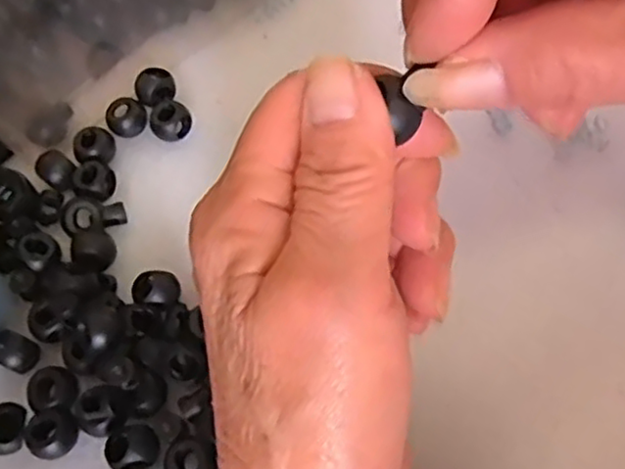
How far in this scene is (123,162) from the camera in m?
0.33

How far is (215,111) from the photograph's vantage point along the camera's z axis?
337 mm

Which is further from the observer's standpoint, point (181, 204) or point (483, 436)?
point (181, 204)

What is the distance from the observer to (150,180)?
0.32m

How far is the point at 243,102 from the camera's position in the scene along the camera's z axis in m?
0.34

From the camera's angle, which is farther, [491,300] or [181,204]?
[181,204]

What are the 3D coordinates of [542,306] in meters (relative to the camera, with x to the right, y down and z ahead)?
(0.092, 0.029, 0.273)

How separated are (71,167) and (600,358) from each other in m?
0.25

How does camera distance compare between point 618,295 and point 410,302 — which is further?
point 618,295

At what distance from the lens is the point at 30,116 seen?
339mm

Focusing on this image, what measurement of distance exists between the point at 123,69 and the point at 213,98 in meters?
0.05

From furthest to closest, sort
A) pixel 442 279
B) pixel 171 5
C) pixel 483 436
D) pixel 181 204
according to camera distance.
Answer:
pixel 171 5 → pixel 181 204 → pixel 483 436 → pixel 442 279

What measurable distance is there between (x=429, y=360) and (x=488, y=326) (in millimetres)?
28

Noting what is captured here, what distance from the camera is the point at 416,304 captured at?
0.20 m

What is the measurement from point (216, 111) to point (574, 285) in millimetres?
185

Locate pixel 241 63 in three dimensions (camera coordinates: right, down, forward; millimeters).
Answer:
(-37, -88, 349)

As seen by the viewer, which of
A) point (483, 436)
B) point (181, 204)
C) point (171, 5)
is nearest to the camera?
point (483, 436)

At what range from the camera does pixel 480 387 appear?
0.26 metres

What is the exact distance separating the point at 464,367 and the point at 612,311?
6.5cm

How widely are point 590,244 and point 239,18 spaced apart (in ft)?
0.69

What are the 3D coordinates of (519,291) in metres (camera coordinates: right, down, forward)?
(0.084, 0.023, 0.274)

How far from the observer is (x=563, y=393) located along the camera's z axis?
0.26 m

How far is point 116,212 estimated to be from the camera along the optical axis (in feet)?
1.01
